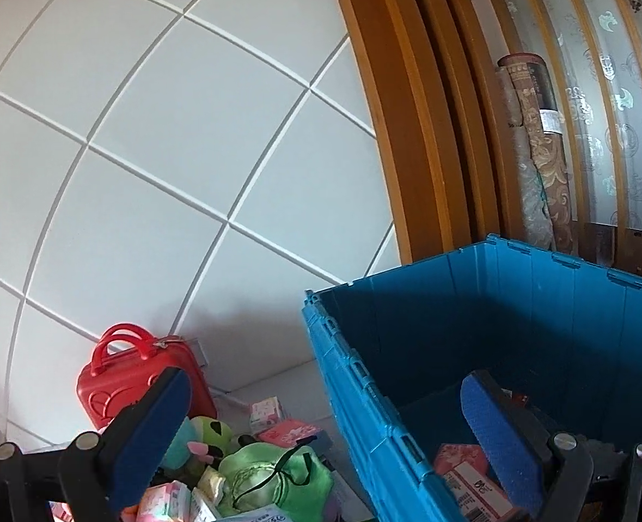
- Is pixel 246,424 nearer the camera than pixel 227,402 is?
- Yes.
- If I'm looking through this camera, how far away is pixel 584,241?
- I'd estimate 115.7 cm.
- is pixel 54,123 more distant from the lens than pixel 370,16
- No.
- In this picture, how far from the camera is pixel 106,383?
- About 56.4 cm.
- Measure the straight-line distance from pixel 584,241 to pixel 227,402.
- I'd say 154.2 cm.
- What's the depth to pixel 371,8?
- Estimated at 73.3 cm.
